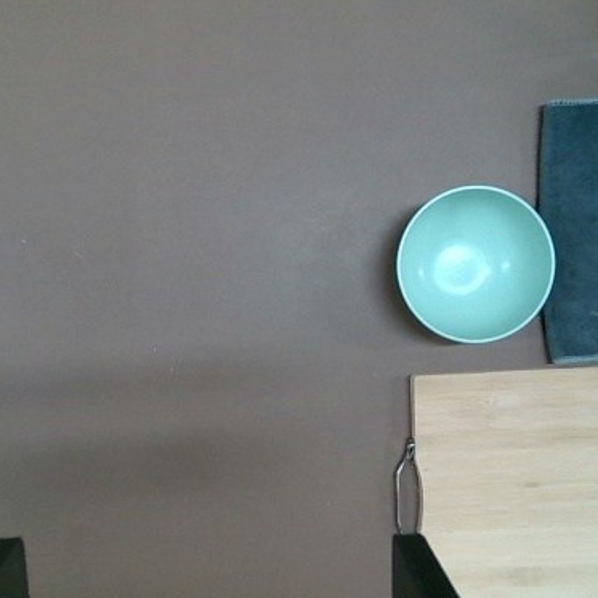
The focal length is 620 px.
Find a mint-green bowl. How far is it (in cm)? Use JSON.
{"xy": [475, 252], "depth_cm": 56.0}
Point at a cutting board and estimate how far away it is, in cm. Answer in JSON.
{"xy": [553, 501], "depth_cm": 56.6}
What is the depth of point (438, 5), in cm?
56.5
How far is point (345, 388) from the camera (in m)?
0.58
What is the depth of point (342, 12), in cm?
56.8
